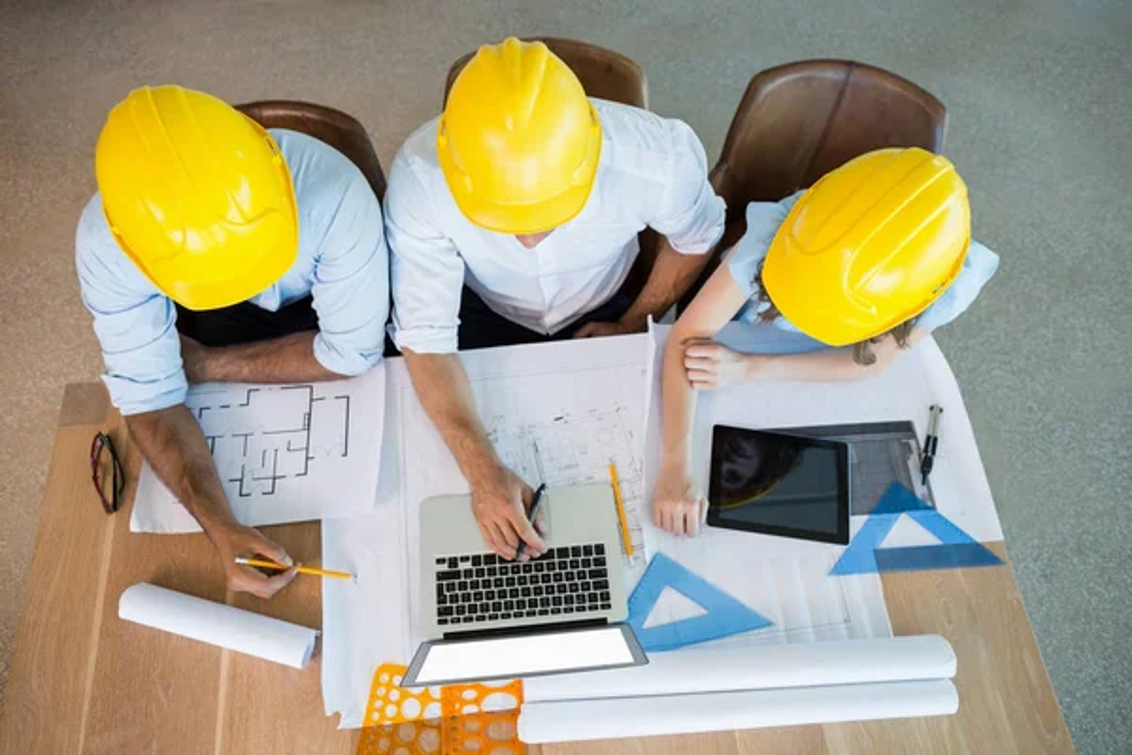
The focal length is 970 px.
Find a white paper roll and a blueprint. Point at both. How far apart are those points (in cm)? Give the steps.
White paper roll: at (731, 710), depth ~ 132.7 cm
Blueprint: at (280, 452), depth ~ 154.5 cm
Offset in the image plane ~ 76.4 cm
Depth offset = 154.5 - 132.7 = 21.8 cm
Straight-line distance = sqrt(offset in the image plane**2 + depth offset**2) = sqrt(76.4**2 + 21.8**2) = 79.4 cm
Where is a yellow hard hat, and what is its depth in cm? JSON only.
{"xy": [197, 197], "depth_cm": 124.9}
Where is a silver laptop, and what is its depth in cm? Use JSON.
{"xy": [523, 595], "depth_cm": 142.5}
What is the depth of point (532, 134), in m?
1.283
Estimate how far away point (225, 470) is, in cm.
153.2
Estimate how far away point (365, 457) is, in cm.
153.1
